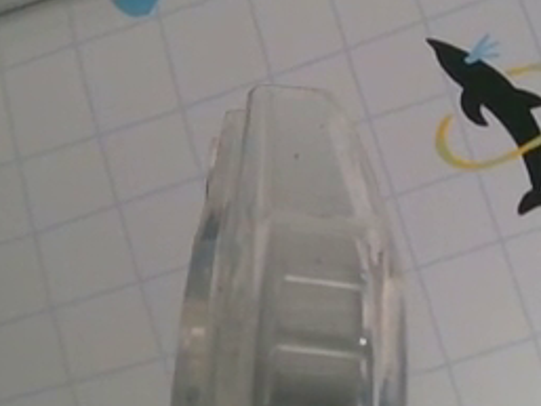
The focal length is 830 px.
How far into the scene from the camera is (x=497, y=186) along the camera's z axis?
0.738 metres

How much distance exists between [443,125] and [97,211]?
0.326 m

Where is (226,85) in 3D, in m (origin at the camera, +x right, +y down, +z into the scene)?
(-0.041, -0.110, 0.768)

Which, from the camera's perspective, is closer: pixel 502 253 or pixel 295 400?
pixel 295 400

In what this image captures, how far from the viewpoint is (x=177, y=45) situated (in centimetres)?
77.7

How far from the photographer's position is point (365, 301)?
63 millimetres

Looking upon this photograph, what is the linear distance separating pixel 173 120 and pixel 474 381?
13.99 inches

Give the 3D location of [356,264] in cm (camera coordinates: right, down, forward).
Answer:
(0.7, 0.5, 6.4)

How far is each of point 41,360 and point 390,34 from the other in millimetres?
437

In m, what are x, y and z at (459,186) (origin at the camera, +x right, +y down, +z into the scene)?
(0.169, -0.015, 0.740)

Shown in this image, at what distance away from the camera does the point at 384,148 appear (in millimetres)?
749

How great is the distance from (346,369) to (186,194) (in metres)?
0.703

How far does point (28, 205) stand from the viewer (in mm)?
768

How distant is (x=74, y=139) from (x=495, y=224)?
1.290 ft

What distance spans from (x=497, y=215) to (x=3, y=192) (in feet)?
1.491

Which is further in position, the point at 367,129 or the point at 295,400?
the point at 367,129

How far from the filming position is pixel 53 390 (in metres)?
0.744

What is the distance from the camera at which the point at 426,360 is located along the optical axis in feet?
2.373

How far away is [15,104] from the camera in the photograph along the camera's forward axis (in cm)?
78.2

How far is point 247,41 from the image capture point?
772 mm
